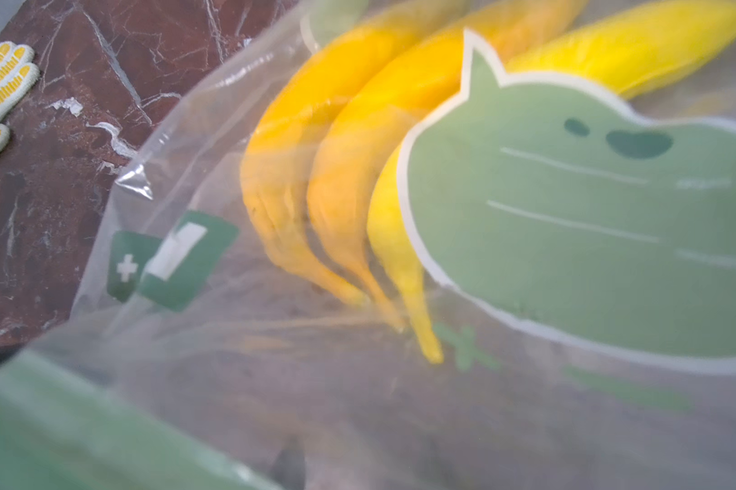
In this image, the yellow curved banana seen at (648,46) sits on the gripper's right.
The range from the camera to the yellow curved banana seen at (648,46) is 11 centimeters.
